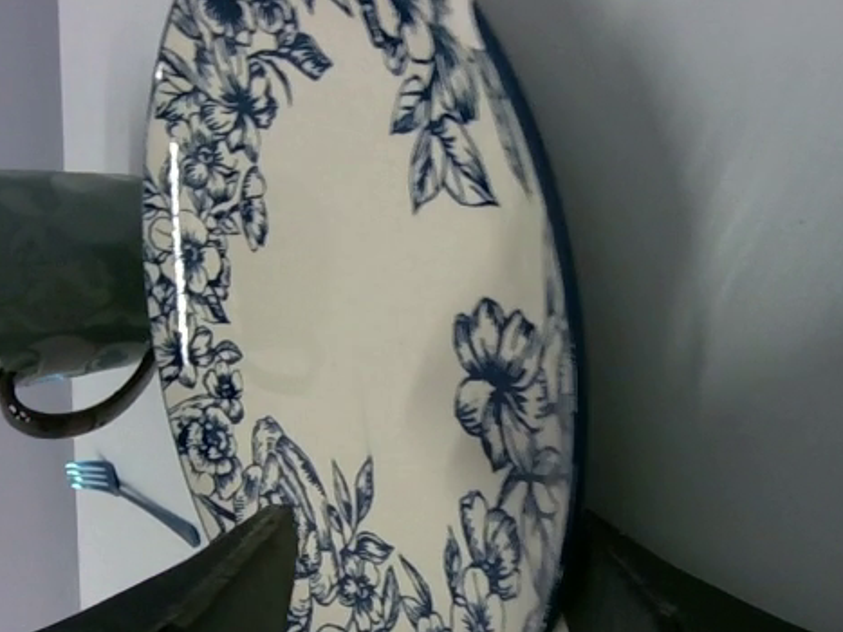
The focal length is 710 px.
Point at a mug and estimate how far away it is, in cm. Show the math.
Position in the image: (37, 251)
Edges: (29, 172), (47, 437)
Size in the image = √((47 - 29)² + (437 - 172)²) = 266 px
True size ≈ 10.8 cm
Depth = focal length × true size / size in the image = 710 × 10.8 / 266 = 28.8 cm
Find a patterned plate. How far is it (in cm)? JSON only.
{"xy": [365, 302], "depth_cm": 19.4}
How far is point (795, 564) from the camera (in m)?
0.115
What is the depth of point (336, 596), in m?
0.226
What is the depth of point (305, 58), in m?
0.182
